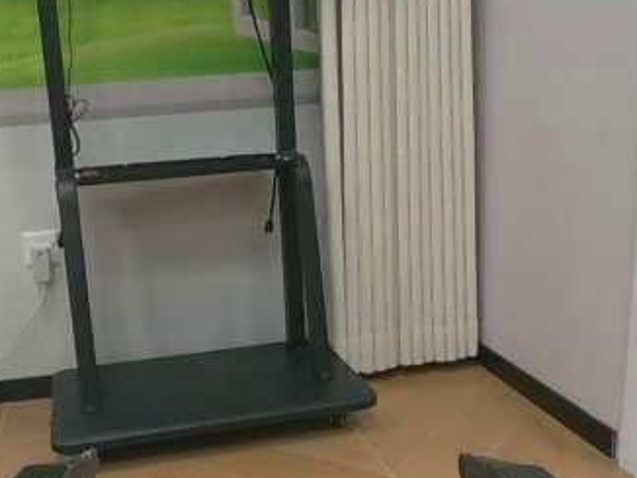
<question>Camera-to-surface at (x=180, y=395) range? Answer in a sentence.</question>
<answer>The image puts the surface at (x=180, y=395) at a depth of 1.68 m.</answer>
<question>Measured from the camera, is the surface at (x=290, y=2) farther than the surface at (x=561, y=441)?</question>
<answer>yes</answer>
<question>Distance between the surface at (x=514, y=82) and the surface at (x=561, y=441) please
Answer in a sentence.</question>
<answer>The distance of the surface at (x=514, y=82) from the surface at (x=561, y=441) is about 0.79 m.</answer>
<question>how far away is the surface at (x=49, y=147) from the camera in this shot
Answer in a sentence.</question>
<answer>The image puts the surface at (x=49, y=147) at a depth of 1.80 m.</answer>
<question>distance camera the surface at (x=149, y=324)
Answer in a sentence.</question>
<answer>The camera is separated from the surface at (x=149, y=324) by 1.94 m.</answer>
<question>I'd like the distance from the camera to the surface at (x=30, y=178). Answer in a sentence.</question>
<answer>Measured from the camera, the surface at (x=30, y=178) is 1.80 m away.</answer>
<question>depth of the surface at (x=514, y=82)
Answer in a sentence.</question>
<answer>The depth of the surface at (x=514, y=82) is 1.78 m.</answer>
